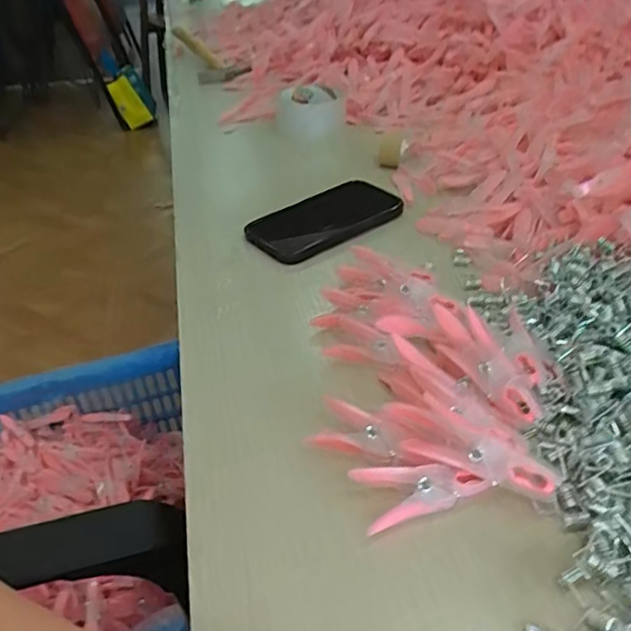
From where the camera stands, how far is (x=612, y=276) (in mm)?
410

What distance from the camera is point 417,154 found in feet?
2.280

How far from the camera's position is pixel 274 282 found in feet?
1.614

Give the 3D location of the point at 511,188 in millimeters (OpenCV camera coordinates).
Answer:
(190, -123, 554)

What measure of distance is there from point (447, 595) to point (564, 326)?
0.707 ft

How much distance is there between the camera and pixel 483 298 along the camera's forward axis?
452 mm

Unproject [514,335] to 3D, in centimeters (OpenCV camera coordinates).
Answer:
(13.3, 1.3, 37.9)

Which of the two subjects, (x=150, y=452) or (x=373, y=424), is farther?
(x=150, y=452)

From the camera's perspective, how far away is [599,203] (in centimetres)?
47.2

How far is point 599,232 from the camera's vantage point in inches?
17.62

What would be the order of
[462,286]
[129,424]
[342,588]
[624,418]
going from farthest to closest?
[129,424], [462,286], [624,418], [342,588]

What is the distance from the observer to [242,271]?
502mm

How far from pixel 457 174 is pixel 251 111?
0.379 meters

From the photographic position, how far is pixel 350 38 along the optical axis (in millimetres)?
973

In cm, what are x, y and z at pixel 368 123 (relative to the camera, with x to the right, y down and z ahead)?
(7.4, -27.1, 80.3)

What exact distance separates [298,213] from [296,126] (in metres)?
0.264

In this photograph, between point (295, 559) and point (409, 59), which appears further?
point (409, 59)

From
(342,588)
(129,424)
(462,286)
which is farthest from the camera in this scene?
(129,424)

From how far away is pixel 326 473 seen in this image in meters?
0.319

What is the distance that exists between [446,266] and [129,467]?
1.821 ft

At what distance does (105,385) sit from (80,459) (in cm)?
16.2

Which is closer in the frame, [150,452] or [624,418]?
[624,418]

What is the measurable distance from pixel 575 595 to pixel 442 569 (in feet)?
0.202
